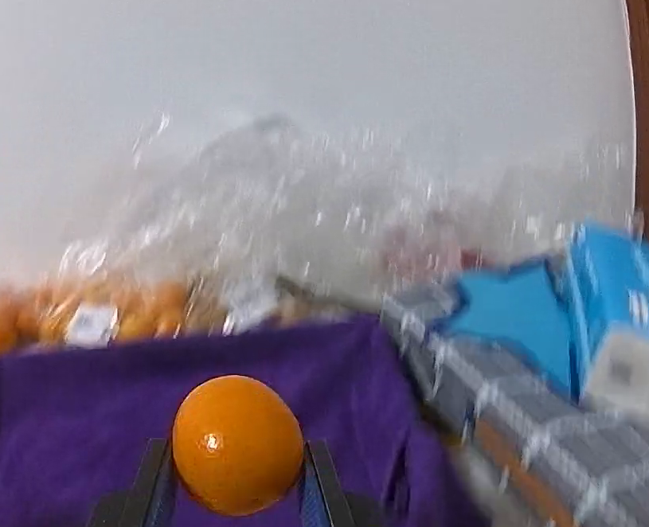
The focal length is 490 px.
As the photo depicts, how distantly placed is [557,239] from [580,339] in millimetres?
172

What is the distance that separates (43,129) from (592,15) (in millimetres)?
627

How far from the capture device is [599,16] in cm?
45.5

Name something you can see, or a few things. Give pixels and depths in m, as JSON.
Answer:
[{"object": "purple towel", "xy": [85, 425], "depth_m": 0.311}, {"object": "blue tissue pack", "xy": [635, 322], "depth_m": 0.239}]

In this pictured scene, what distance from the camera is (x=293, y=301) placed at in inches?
16.04

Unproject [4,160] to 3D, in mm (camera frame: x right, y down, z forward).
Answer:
(-350, -129, 458)

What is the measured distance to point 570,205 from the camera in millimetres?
478

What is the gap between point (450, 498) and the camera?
211mm

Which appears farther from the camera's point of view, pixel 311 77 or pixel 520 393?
pixel 311 77

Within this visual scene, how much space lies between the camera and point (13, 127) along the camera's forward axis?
44.8 cm

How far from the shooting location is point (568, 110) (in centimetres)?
49.2

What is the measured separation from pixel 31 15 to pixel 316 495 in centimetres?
53.9

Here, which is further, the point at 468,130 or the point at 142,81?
the point at 468,130

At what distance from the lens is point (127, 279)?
1.474 ft

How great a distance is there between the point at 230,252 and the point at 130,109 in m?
0.19

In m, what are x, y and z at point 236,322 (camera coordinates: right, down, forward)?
(-0.071, 0.048, 0.391)

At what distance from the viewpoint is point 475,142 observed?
49.8 centimetres

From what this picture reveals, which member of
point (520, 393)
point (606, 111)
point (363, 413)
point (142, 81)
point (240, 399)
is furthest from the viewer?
point (606, 111)
